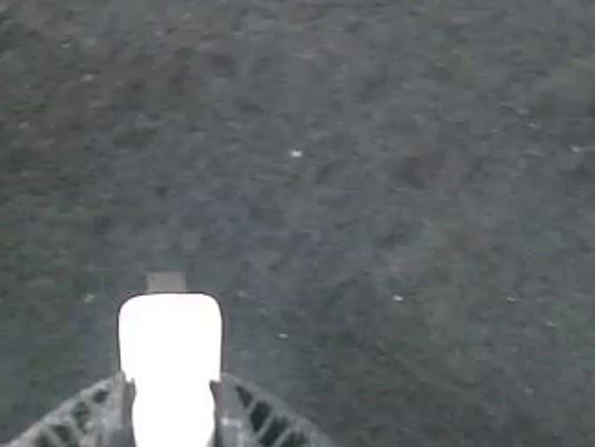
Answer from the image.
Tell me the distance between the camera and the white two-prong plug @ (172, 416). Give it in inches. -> 4.6 in
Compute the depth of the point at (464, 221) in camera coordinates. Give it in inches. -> 7.0 in
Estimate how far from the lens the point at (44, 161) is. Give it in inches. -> 7.0 in
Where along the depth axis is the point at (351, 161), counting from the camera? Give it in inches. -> 7.1 in
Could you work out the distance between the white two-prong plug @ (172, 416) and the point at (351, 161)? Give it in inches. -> 3.2 in
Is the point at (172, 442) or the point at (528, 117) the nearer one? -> the point at (172, 442)
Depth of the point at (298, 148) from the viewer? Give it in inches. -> 7.1 in
